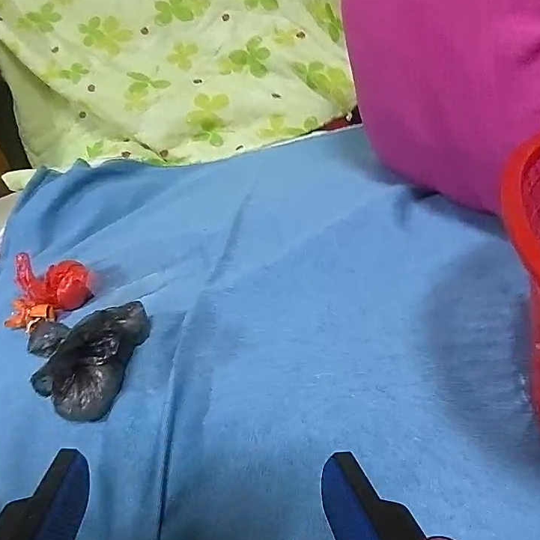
<question>What's the distance between the plump magenta pillow at (478, 17) and the black plastic bag at (82, 375)? Report lengths in cm. Number only.</question>
<answer>42.3</answer>
<question>How long is the black plastic bag at (82, 375) in reality? Report lengths in cm. Number only.</question>
<answer>11.8</answer>
<question>What's the range from the camera to the black plastic bag at (82, 375)? Report lengths in cm. Number only.</question>
<answer>36.2</answer>
